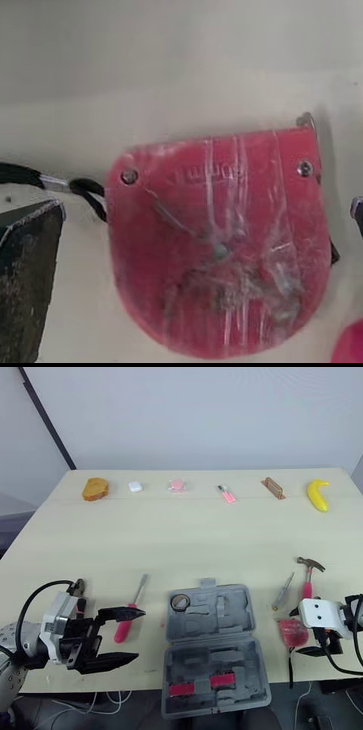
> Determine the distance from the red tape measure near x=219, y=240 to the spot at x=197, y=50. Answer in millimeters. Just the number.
59
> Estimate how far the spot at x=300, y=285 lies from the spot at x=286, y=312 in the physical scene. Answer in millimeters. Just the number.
8
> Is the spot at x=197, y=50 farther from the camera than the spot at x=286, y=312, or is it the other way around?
spot at x=197, y=50
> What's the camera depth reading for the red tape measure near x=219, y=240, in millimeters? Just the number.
105
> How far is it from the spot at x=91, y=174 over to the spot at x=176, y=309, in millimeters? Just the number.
44
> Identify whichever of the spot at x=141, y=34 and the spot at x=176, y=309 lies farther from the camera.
spot at x=141, y=34
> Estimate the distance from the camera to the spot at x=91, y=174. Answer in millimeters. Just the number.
119
